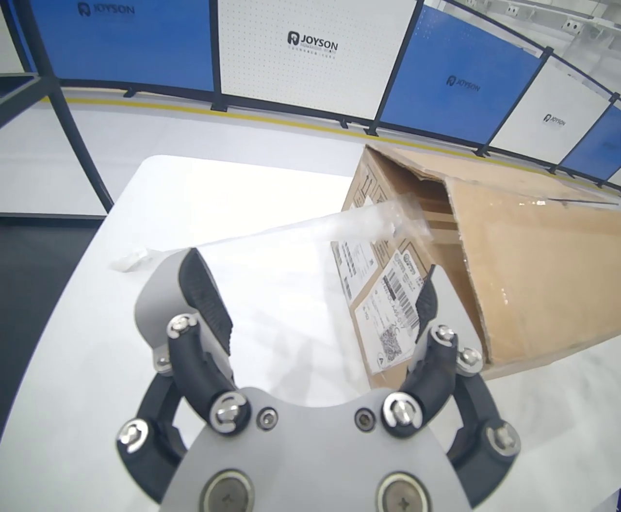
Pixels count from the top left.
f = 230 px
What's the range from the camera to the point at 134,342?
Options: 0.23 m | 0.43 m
0.23 m
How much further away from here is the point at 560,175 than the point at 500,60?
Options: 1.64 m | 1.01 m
1.01 m
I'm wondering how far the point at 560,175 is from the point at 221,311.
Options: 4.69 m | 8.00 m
4.69 m
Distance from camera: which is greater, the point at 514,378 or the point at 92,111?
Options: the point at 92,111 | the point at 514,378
the point at 92,111
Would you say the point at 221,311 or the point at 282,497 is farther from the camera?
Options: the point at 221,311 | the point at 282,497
the point at 221,311
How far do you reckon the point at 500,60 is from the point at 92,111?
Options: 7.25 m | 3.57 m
3.57 m
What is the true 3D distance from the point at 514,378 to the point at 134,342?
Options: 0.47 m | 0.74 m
0.47 m
